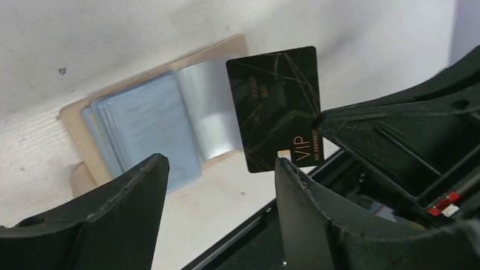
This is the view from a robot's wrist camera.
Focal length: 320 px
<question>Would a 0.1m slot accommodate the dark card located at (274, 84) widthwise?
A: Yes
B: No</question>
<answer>A: Yes</answer>
